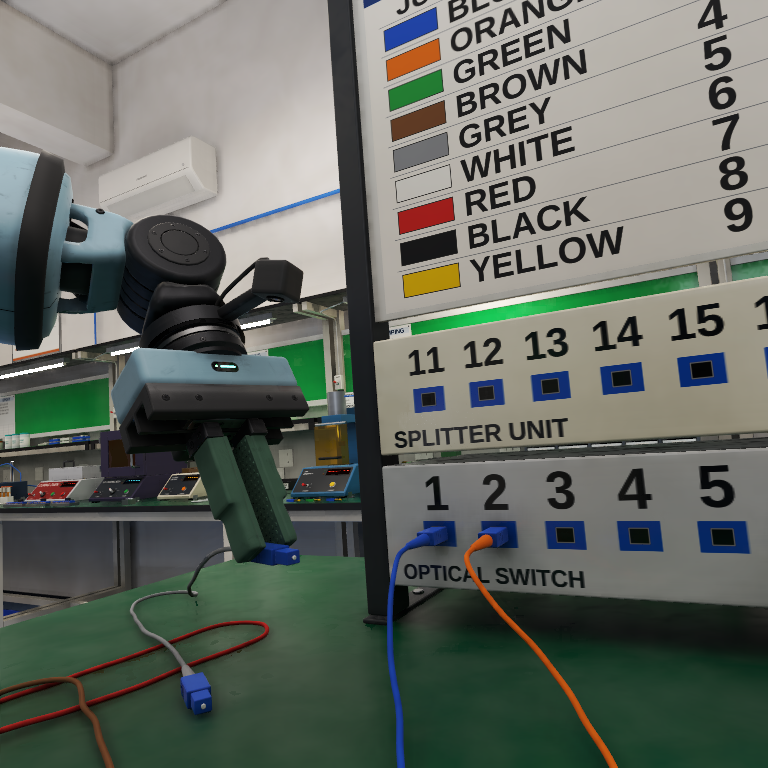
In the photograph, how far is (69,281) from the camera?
1.295 feet

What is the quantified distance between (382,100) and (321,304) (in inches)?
89.88

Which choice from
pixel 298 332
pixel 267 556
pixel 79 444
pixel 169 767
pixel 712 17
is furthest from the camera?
pixel 79 444

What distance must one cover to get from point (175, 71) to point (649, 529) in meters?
4.101

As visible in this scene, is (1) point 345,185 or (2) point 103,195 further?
(2) point 103,195

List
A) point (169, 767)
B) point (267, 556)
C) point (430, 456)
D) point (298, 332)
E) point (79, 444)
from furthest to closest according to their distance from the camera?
point (79, 444), point (298, 332), point (430, 456), point (267, 556), point (169, 767)

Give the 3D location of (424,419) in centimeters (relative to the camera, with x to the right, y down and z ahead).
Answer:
(3.0, 2.6, 42.8)

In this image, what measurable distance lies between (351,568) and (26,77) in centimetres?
395.3

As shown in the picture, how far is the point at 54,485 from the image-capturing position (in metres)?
2.942

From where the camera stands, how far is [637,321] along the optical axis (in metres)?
0.361

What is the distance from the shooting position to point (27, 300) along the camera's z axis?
356 millimetres

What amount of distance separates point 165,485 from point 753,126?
259.8 centimetres

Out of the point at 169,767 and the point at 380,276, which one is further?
the point at 380,276

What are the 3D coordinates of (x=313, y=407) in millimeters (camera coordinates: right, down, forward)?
(-358, 119, 2978)

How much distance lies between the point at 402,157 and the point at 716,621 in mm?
399

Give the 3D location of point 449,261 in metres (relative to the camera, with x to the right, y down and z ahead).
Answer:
(0.048, -0.091, 0.433)

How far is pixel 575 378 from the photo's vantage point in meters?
0.378

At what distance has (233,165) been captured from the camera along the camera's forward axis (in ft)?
10.947

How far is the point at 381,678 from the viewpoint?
0.335m

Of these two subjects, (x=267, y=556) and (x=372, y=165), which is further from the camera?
(x=372, y=165)

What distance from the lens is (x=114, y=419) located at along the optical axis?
3.637 metres

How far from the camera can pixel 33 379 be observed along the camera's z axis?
4182 millimetres

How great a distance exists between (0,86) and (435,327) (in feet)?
9.245
